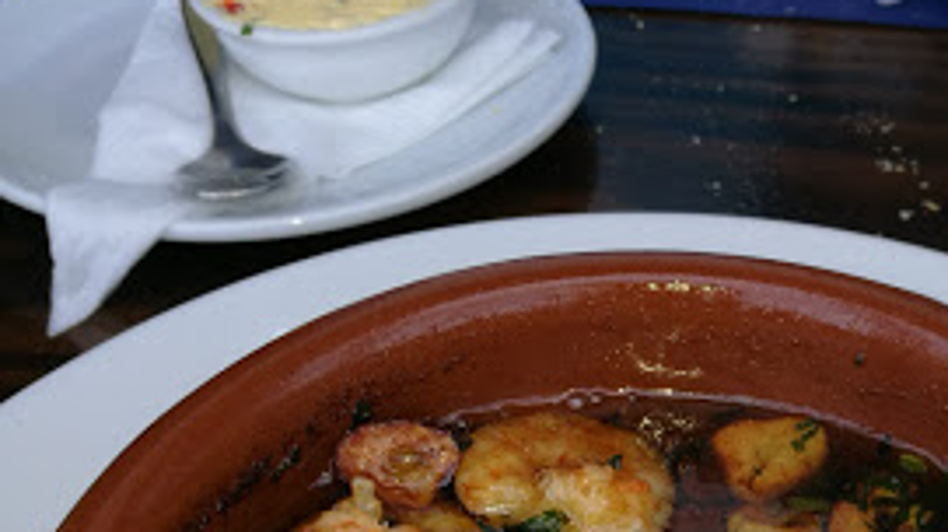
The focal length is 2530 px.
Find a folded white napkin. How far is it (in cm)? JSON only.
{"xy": [264, 113], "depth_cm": 68.2}
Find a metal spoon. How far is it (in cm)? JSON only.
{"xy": [229, 141], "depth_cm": 66.8}
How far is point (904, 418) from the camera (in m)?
0.556
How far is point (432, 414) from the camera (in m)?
0.562
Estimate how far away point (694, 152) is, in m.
0.707
